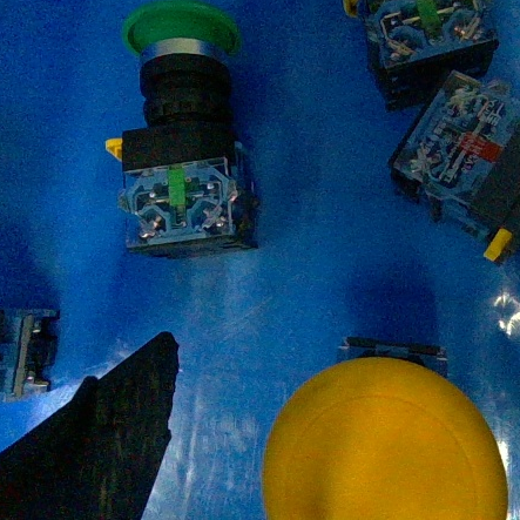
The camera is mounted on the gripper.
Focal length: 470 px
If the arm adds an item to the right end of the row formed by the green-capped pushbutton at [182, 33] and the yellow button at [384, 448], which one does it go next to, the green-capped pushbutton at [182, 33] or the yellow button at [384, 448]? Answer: the yellow button
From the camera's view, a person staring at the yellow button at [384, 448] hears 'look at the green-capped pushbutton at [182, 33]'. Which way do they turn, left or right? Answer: left
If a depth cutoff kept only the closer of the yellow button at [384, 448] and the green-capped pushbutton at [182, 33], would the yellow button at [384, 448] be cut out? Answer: no
